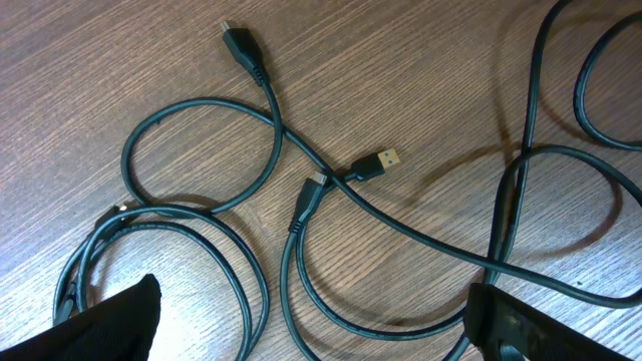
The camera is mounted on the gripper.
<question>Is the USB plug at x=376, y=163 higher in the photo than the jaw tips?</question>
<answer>yes</answer>
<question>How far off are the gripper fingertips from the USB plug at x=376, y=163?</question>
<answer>14.2 centimetres</answer>
